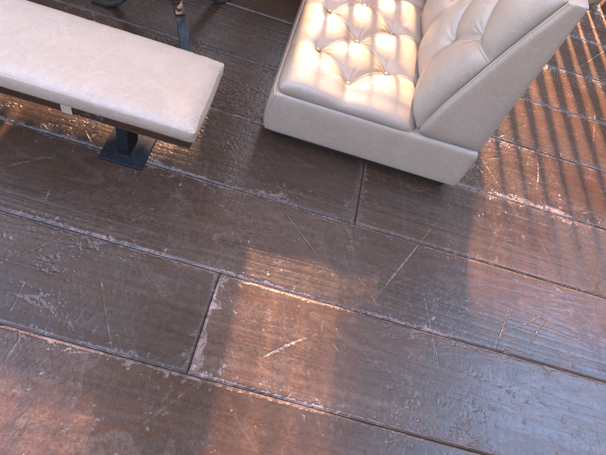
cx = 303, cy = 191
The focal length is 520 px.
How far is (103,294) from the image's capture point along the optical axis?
152 centimetres

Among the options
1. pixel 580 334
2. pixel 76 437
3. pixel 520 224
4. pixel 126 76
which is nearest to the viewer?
pixel 76 437

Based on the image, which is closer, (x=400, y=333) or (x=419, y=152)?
(x=400, y=333)

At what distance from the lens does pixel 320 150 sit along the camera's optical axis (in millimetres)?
2015

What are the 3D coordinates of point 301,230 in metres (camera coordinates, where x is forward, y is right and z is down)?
(1.80, -0.01, 0.13)

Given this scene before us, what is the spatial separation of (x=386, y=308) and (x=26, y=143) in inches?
51.6

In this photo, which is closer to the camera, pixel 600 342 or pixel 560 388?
pixel 560 388

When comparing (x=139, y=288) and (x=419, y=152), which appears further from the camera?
(x=419, y=152)

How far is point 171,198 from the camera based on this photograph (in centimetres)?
175

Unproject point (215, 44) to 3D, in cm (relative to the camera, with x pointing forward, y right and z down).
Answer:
(221, -37, -62)

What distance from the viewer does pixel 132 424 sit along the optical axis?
135 cm

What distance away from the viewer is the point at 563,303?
187 cm

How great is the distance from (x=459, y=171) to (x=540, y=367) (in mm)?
709

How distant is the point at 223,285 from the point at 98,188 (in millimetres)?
528

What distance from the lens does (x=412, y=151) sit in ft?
6.17

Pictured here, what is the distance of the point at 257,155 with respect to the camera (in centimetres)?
193

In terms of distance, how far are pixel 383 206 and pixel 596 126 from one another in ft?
4.19

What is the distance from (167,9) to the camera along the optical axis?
7.44 feet

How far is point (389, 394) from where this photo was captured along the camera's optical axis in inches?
60.9

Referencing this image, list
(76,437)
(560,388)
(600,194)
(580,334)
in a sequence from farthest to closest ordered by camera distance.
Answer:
1. (600,194)
2. (580,334)
3. (560,388)
4. (76,437)

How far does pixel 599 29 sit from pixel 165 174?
261 centimetres

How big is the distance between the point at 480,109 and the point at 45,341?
4.77ft

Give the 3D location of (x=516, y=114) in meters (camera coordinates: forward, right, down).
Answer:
(2.40, 0.98, -0.35)
